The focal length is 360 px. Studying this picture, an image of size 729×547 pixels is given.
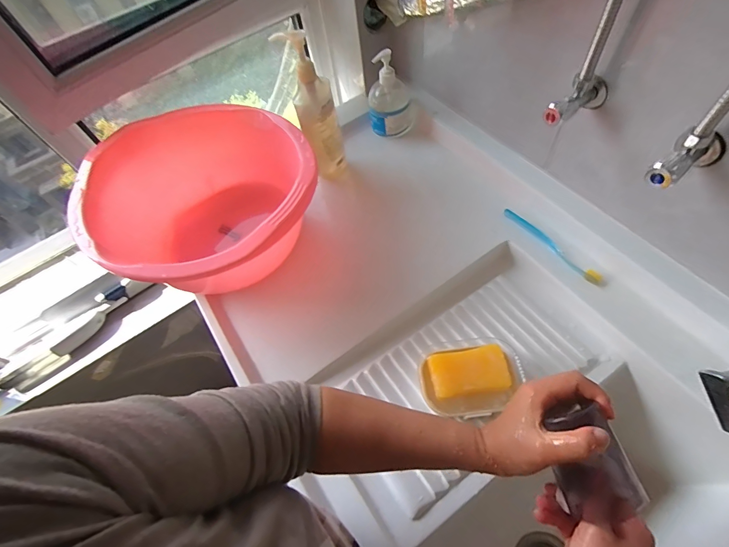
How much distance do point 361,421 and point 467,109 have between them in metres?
0.646

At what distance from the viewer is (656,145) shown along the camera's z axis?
0.491 m

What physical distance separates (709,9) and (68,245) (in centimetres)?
162.7

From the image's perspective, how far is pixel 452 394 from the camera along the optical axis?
48.9 centimetres

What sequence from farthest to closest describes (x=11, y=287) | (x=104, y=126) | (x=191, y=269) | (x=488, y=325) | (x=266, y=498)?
(x=11, y=287), (x=104, y=126), (x=488, y=325), (x=191, y=269), (x=266, y=498)

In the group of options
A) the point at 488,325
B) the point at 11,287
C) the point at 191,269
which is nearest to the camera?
the point at 191,269

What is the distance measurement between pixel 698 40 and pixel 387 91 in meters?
0.487

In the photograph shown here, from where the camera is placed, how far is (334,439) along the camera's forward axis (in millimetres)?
337

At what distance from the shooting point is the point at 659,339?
1.703 ft

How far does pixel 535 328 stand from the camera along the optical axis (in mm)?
572

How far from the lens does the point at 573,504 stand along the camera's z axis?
0.319 m

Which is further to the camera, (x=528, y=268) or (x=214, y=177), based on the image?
(x=214, y=177)

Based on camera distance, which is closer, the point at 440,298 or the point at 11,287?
the point at 440,298

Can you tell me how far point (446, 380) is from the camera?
49.3 centimetres

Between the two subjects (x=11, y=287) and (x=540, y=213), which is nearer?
(x=540, y=213)

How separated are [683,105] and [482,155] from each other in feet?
1.016

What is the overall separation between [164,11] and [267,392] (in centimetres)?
75.4

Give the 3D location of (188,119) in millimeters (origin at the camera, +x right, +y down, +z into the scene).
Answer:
(-315, -275, 638)

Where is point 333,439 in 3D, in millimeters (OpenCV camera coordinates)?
(-29, 157, 337)

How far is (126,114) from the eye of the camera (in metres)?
0.757

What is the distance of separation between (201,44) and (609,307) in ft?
2.911

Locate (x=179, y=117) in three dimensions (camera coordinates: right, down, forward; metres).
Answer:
(-0.326, -0.275, 0.631)

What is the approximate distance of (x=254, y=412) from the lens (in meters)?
0.296
